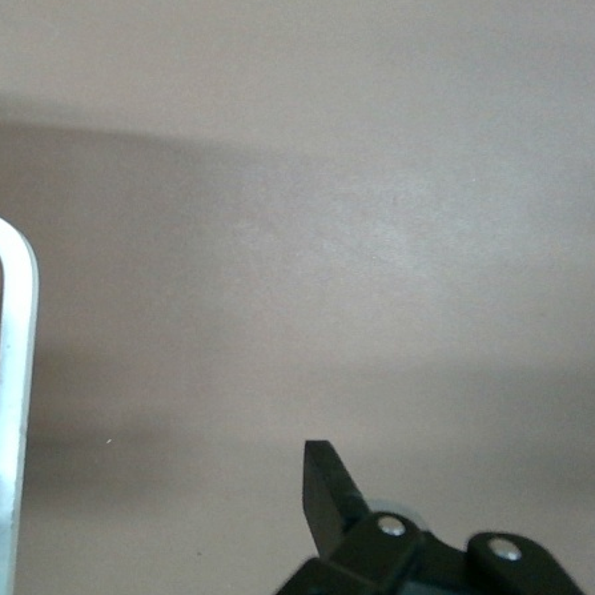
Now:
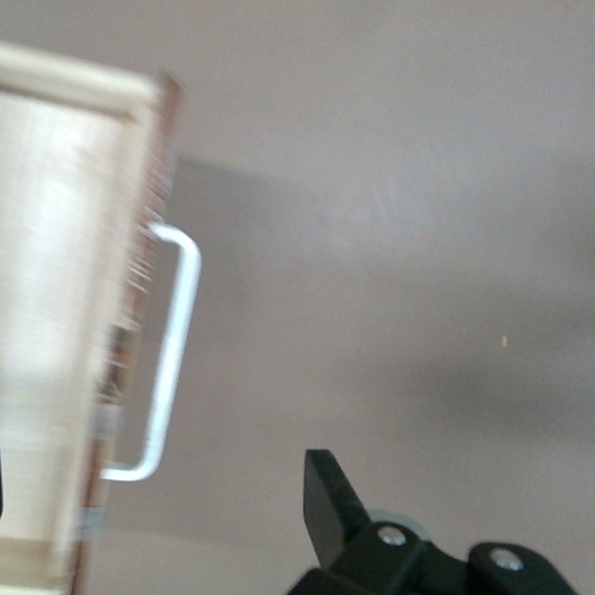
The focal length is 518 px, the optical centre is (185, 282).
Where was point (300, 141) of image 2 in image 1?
[302, 85]
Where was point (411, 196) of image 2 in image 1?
[493, 148]
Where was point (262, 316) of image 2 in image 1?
[282, 370]
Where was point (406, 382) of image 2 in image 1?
[538, 452]
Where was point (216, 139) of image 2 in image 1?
[168, 96]
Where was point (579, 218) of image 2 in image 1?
out of view
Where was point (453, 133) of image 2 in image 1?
[542, 44]
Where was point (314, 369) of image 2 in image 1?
[381, 449]
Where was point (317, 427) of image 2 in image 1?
hidden
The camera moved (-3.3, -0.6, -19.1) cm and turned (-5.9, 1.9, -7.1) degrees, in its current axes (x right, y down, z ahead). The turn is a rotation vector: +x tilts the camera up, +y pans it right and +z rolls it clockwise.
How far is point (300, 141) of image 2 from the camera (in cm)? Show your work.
In image 1: (302, 85)
Lens distortion: small
With the camera's turn undone = (302, 85) rotated by (5.9, -1.9, 7.1) degrees = (316, 39)
Parallax in y = 39 - 141 = -102 px
Pixels from centre = 39 - 282 = -243 px
Depth = (focal length · move down - pixels from centre · move ahead) / parallax = (518 · (-0.6) - (-243) · (-19.1)) / (-102) = (-310.8 - 4641.3) / (-102) = -4952.1 / (-102) = 48.6 cm
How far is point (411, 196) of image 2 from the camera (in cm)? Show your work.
In image 1: (493, 148)
Lens distortion: small
With the camera's turn undone = (493, 148) rotated by (5.9, -1.9, 7.1) degrees = (496, 132)
Parallax in x = 496 - 411 = 85 px
Pixels from centre = 496 - 185 = 311 px
Depth = (focal length · move right - pixels from centre · move ahead) / parallax = (518 · (-3.3) - 311 · (-19.1)) / 85 = (-1709.4 - (-5940.1)) / 85 = 4230.7 / 85 = 49.8 cm
